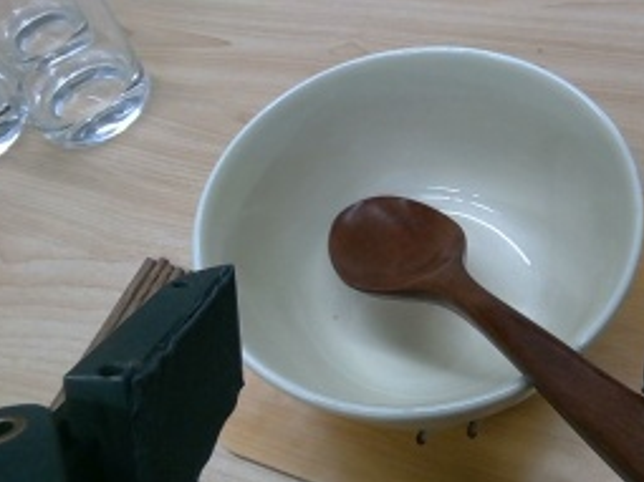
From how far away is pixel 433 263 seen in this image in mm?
159

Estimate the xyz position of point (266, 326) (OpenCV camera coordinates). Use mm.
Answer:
(-16, 25, 164)

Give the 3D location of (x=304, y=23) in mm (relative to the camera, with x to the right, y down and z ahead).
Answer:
(-9, -124, 321)

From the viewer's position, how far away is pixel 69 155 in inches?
12.08

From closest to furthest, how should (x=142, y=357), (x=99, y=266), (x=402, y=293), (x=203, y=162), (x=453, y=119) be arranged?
(x=142, y=357) → (x=402, y=293) → (x=453, y=119) → (x=99, y=266) → (x=203, y=162)

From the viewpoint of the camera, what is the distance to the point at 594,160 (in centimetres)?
14.8

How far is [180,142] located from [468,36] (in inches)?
6.19

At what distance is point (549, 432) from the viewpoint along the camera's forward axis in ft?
0.535

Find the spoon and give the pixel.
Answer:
[455, 286]

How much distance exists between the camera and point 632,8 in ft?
0.859

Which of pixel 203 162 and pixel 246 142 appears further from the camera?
pixel 203 162

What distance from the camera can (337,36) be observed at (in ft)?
1.008

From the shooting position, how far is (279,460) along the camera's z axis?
0.600ft

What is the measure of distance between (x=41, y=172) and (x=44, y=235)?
4.4cm

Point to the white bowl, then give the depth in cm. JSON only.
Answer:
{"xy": [291, 185], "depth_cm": 19.0}

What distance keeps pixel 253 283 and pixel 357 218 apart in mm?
38

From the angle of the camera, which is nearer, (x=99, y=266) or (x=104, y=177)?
(x=99, y=266)

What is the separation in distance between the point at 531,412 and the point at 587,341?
0.071 metres

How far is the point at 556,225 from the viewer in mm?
171
